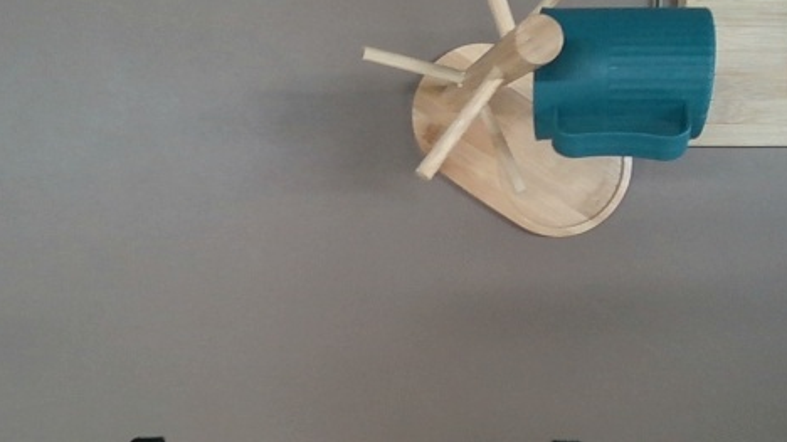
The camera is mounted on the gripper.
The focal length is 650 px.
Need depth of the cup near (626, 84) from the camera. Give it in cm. 35.4 cm
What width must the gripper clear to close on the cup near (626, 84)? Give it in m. 0.094 m
